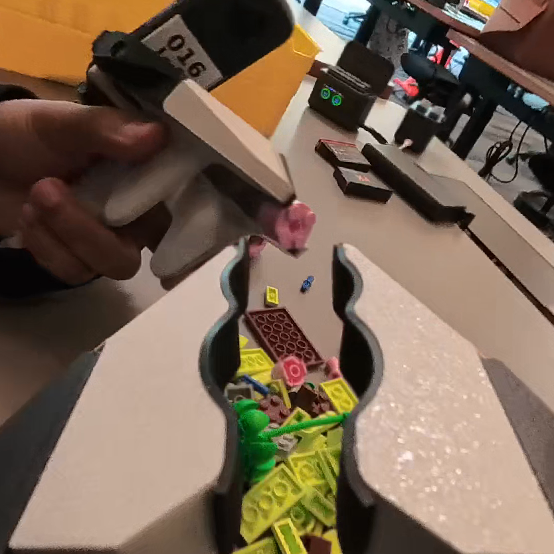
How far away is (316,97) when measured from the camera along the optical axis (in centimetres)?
71.0

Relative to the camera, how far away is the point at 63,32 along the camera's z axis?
45.0cm

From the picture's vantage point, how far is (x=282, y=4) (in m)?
0.280

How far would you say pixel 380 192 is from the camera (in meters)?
0.552

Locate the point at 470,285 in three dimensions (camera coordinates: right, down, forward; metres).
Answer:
(0.181, 0.009, 0.488)

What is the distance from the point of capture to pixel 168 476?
0.072m

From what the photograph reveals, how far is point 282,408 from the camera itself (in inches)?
10.53

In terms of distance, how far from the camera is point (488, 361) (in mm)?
91

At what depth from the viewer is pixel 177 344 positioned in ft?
0.315

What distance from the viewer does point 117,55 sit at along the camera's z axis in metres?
0.214

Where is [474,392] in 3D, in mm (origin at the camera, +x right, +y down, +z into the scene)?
(32, 19, 84)

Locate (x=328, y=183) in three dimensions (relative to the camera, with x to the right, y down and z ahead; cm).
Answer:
(5.6, -9.4, 54.8)
